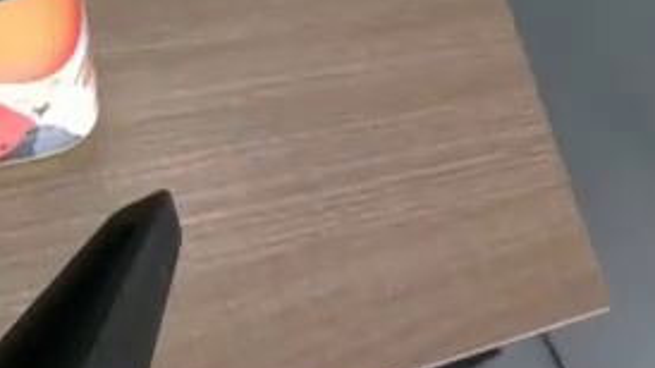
**Question:** For pixel x=438, y=297 and pixel x=120, y=276, how much farther from the camera is the first?
**Answer:** Something like 0.203 m.

**Question:** Report the depth value at pixel x=127, y=178.
**Answer:** The depth is 0.296 m.

**Question:** What distance is there between pixel x=438, y=297 and pixel x=120, y=276?
**Answer:** Roughly 0.218 m in a straight line.

**Question:** Guess how far pixel x=601, y=338 is from the lens.
**Answer:** 1.105 m.

